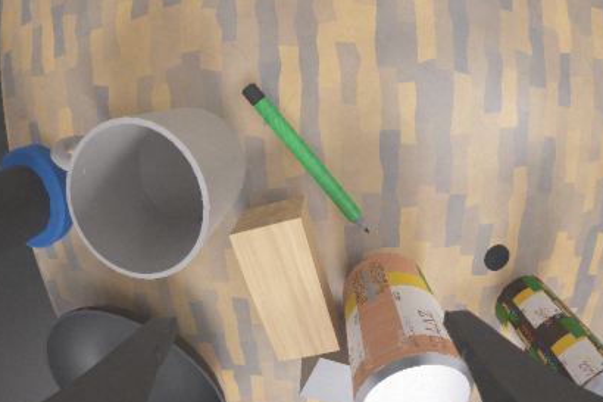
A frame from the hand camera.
What's the distance from the claw tips to the block at pixel (328, 376)?
Answer:
17.4 cm
How should I move, left or right, to get my gripper in line with the bowl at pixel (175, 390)?
Answer:
Left
Operator question: how far should I jog the arm left/right and up/down to center on the pen?
Answer:
0.3 cm to the left; 2.6 cm up
Is the block at pixel (287, 279) left or right of the gripper, and by how much?
Answer:
1.4 cm to the left
